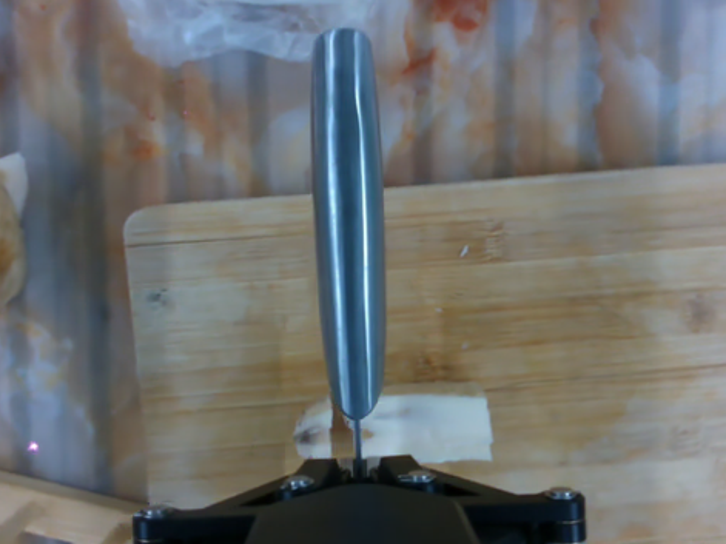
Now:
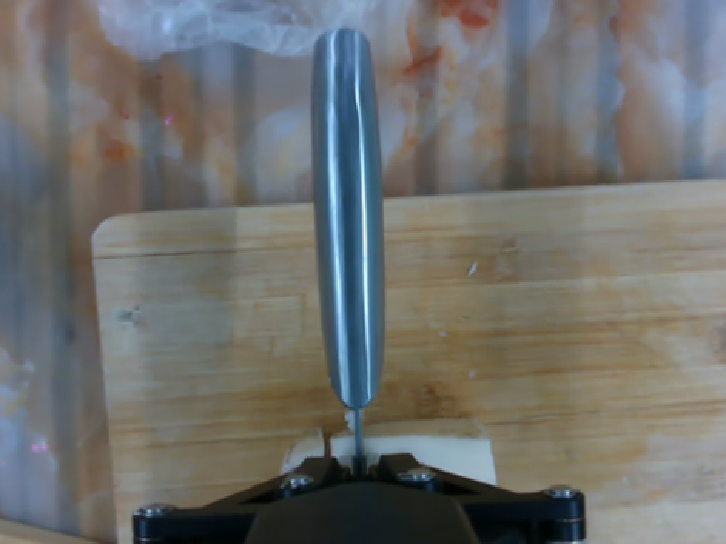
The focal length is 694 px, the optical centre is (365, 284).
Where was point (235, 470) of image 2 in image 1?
[253, 434]
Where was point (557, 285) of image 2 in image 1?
[541, 265]
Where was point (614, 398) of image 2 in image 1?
[594, 366]
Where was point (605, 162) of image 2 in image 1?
[585, 151]
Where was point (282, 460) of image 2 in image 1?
[295, 424]
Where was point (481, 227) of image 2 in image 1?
[472, 213]
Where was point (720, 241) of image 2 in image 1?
[691, 222]
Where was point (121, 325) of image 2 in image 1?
[150, 306]
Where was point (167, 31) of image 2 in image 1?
[187, 41]
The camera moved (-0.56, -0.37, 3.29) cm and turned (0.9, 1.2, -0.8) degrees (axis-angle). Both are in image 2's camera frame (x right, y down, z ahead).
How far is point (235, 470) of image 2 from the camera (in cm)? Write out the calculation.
In image 1: (253, 434)
Lens distortion: small
Without the rotation = (253, 434) rotated by (-0.9, -1.2, 0.8) degrees = (235, 444)
Disparity in y = 444 - 470 = -26 px
Pixels from centre = 444 - 284 = 160 px
Depth = (focal length × move down - pixels from centre × move ahead) / disparity = (694 × (-0.37) - 160 × 3.29) / (-26) = (-256.78 - 526.4) / (-26) = -783.18 / (-26) = 30.1 cm
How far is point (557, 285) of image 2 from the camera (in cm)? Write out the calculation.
In image 1: (541, 265)
Lens distortion: small
Without the rotation = (541, 265) rotated by (-0.9, -1.2, 0.8) degrees = (526, 278)
Disparity in x = 526 - 557 = -31 px
Pixels from centre = 526 - 365 = 161 px
Depth = (focal length × move right - pixels from centre × move ahead) / disparity = (694 × (-0.56) - 161 × 3.29) / (-31) = (-388.64 - 529.69) / (-31) = -918.33 / (-31) = 29.6 cm
